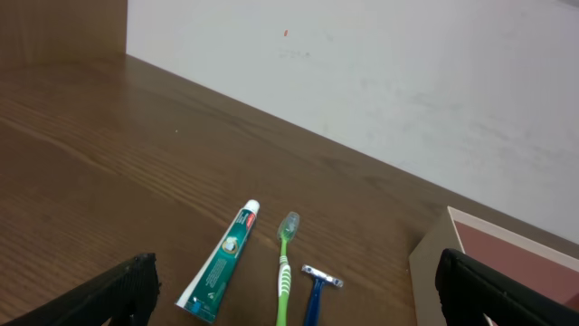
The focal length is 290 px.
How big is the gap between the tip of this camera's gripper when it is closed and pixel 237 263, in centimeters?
22.0

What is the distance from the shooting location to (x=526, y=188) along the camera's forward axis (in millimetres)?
568

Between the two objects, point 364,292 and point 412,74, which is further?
point 412,74

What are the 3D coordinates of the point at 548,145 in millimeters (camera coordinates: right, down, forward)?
(466, -33, 526)

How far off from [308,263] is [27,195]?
0.29m

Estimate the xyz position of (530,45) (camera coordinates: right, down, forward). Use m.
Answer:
(0.389, -0.192, 0.473)

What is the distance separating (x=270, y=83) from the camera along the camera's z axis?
61.4 centimetres

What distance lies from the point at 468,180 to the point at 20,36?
83.4 centimetres

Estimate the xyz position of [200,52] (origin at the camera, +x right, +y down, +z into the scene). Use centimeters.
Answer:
(-19.5, -23.9, 62.7)

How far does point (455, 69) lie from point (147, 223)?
0.54 m

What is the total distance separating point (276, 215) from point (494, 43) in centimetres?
45.9

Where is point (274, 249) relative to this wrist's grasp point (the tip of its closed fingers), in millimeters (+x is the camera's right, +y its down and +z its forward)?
(-18, 62, 233)

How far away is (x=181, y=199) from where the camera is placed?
1.136 feet

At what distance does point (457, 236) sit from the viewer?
11.85 inches

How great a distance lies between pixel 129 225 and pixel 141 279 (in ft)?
0.80

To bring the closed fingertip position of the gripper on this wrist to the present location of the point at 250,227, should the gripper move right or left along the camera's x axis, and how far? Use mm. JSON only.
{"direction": "left", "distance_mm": 44}

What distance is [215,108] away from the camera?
58.1 cm

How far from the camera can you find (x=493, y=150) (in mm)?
554

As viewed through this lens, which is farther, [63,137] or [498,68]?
[498,68]

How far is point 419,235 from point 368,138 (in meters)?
0.24

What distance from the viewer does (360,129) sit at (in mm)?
605

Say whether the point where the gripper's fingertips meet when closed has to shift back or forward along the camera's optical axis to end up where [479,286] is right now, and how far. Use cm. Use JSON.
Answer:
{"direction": "back", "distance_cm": 2.1}

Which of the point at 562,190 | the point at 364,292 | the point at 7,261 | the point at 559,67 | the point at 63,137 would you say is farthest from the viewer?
the point at 562,190

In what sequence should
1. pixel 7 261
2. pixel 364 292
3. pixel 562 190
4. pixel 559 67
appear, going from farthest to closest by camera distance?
pixel 562 190 > pixel 559 67 > pixel 364 292 > pixel 7 261

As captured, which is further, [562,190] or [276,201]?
[562,190]

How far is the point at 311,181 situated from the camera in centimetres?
46.8

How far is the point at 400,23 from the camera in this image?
0.51 meters
